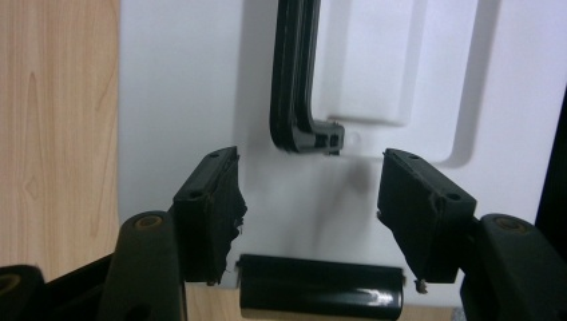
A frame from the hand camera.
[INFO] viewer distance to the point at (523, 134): 11.6 centimeters
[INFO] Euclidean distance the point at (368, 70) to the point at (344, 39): 1.6 centimeters
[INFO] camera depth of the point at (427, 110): 11.7 centimeters
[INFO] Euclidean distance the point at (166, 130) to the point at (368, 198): 8.6 centimeters
